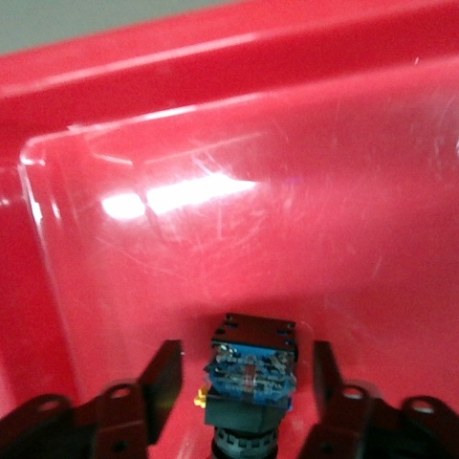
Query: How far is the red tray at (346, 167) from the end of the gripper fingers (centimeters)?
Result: 10 cm
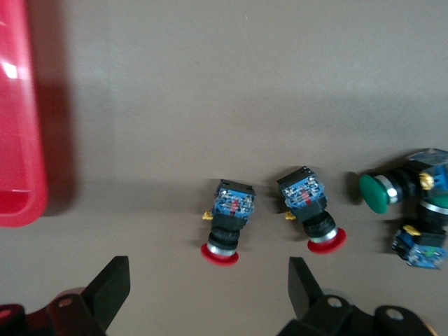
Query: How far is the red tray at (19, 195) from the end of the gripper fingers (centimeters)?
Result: 22 cm
